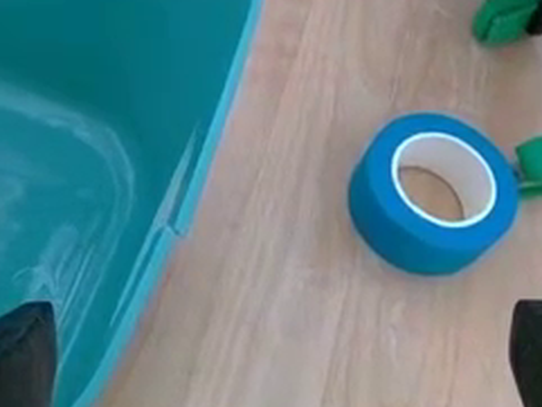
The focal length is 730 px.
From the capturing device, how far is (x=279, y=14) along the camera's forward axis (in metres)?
0.34

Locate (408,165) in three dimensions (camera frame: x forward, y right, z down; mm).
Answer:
(300, 55, -16)

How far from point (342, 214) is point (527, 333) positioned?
19.0 cm

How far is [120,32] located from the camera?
24.4 centimetres

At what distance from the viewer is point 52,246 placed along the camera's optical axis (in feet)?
0.84

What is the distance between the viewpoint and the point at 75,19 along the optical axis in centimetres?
24.8

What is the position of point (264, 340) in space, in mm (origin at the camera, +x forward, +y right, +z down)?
(261, -3, 49)

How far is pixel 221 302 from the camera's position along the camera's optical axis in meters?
0.26

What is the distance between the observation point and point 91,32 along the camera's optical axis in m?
0.25

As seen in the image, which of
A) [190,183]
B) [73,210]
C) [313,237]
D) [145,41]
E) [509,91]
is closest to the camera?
[190,183]

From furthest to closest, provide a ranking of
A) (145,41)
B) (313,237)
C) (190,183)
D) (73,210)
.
(313,237), (73,210), (145,41), (190,183)

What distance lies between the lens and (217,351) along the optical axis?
10.03 inches

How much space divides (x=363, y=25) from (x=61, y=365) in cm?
20.9

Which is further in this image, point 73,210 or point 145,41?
point 73,210

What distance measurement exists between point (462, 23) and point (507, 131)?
0.06 m

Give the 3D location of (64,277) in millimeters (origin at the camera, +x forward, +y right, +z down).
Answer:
(253, -73, 26)

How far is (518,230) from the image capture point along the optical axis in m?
0.31

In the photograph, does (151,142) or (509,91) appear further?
(509,91)

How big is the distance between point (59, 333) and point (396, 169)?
0.481 ft

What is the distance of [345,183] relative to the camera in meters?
0.30

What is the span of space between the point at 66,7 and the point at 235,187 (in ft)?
0.31

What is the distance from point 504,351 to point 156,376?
13.3cm

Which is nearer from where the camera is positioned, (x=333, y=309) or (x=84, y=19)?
(x=84, y=19)
